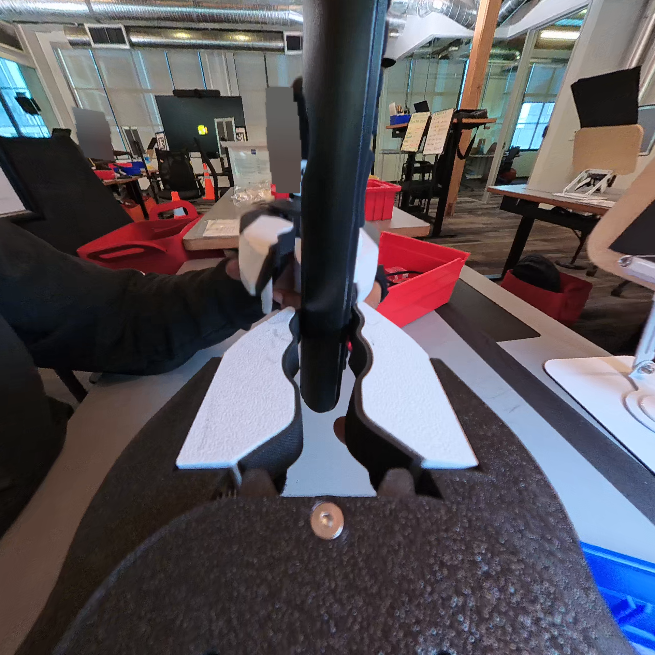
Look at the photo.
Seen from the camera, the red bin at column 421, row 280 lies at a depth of 0.44 m.
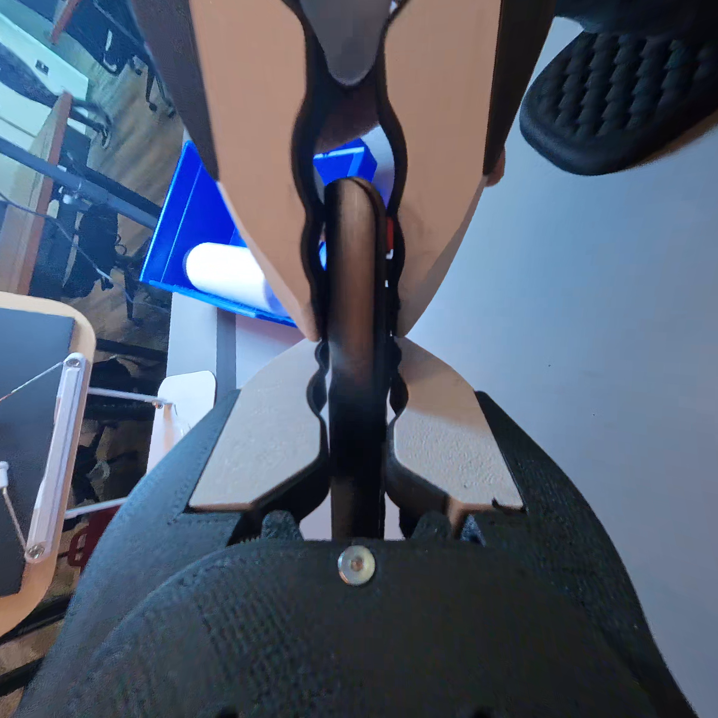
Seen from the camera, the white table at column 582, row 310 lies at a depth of 0.23 m.
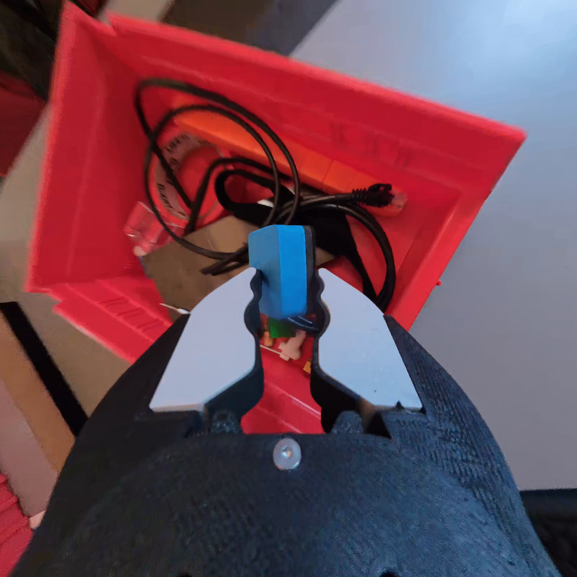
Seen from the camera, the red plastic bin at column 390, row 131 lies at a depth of 0.13 m.
